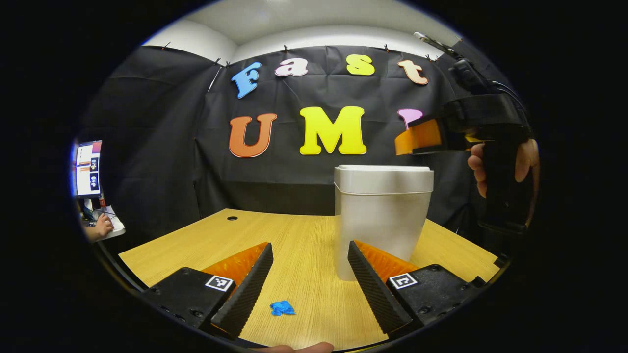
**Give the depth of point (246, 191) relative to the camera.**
~78.1 centimeters.

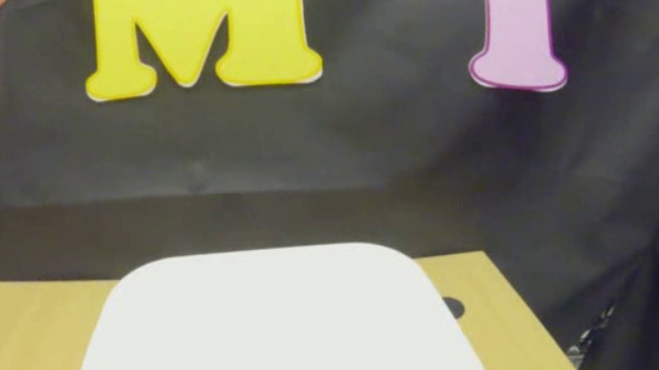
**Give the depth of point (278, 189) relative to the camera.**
~60.8 centimeters.

